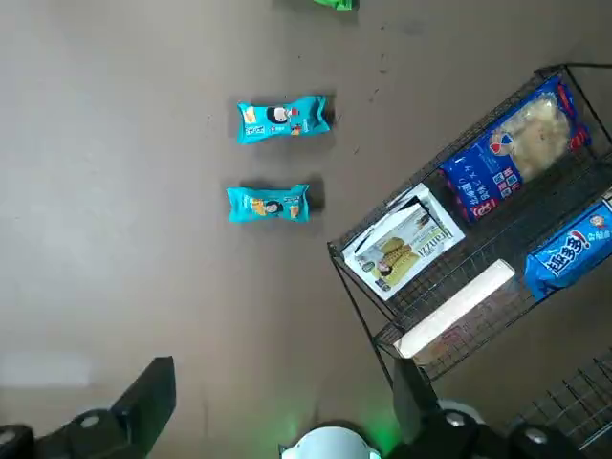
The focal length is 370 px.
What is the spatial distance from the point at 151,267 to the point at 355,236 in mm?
334

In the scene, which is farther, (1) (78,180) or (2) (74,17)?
(1) (78,180)

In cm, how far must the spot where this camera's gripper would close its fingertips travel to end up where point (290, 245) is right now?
44.0

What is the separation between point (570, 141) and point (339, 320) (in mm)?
434

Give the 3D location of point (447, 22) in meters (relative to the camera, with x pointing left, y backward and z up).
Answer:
(-0.193, -0.507, 0.288)

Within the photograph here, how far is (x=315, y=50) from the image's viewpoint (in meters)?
0.516

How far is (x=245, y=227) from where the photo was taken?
586 mm

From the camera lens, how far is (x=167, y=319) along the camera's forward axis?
0.628 meters

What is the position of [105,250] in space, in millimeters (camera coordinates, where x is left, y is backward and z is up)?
(325, -594, -31)

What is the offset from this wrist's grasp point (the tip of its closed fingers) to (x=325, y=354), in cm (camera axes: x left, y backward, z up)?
(-4.1, -49.3, -16.1)

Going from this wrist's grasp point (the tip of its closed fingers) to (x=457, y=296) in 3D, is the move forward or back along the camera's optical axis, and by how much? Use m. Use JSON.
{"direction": "forward", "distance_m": 0.253}

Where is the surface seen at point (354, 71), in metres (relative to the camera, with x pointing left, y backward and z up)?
(-0.067, -0.524, 0.227)

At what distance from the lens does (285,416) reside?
2.245ft

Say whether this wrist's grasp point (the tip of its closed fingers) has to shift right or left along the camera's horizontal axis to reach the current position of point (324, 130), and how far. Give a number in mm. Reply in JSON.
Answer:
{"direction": "right", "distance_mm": 33}

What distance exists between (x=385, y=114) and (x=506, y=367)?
19.52 inches

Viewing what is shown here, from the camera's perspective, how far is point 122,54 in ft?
1.689

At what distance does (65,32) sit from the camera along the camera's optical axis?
19.97 inches

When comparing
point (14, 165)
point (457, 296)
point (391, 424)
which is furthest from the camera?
point (391, 424)

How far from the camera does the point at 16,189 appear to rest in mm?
566

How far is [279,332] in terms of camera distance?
63.6cm

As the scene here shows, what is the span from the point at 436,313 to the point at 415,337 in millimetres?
36

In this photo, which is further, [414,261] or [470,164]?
[414,261]

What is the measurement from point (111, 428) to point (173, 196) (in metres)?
0.514

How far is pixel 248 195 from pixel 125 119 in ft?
0.700

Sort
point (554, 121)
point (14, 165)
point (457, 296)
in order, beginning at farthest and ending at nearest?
point (14, 165), point (554, 121), point (457, 296)

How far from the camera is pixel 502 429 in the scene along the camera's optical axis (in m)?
0.696

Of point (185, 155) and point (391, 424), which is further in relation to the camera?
point (391, 424)
